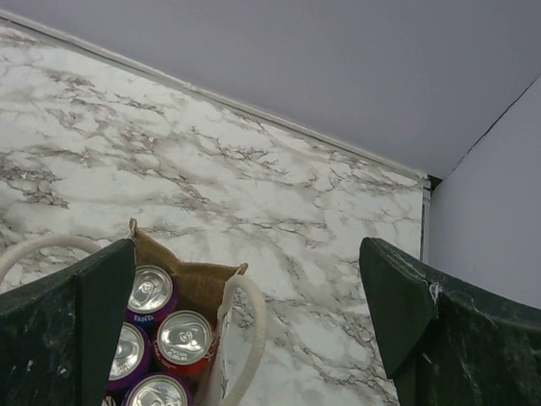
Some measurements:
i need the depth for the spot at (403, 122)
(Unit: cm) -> 71.8 centimetres.
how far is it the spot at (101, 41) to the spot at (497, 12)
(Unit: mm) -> Roughly 717 millimetres.
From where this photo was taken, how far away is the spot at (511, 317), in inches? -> The depth is 2.8 inches.
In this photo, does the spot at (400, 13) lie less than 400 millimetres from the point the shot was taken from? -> No
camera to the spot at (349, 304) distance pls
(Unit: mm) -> Roughly 571 millimetres.
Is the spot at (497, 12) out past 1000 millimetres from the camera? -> No
